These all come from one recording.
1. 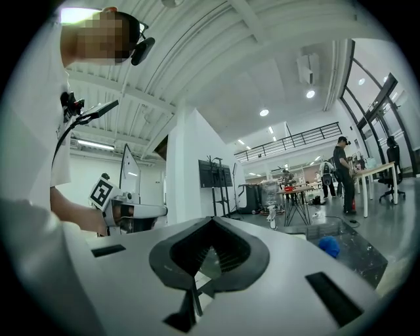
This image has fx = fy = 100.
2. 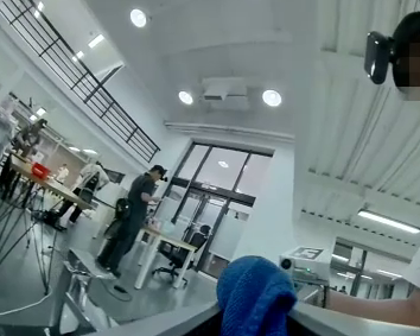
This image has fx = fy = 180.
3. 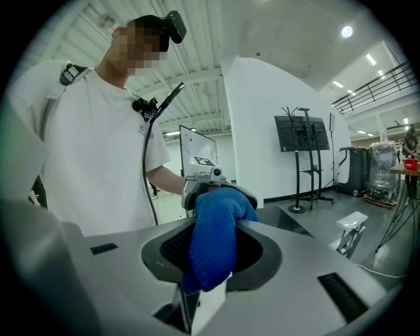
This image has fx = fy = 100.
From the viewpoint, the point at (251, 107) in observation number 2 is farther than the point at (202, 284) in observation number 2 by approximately two hundred sixty-nine centimetres.
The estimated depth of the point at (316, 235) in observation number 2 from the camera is three hundred seventy-eight centimetres.
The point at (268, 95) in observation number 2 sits four hundred ninety-nine centimetres from the camera.
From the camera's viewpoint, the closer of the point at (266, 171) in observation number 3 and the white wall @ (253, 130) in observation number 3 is the white wall @ (253, 130) in observation number 3.
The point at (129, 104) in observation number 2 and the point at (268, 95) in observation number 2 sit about four hundred sixty-six centimetres from each other.
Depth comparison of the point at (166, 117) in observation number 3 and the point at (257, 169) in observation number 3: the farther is the point at (166, 117) in observation number 3.
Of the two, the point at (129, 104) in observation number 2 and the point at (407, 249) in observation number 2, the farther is the point at (129, 104) in observation number 2.
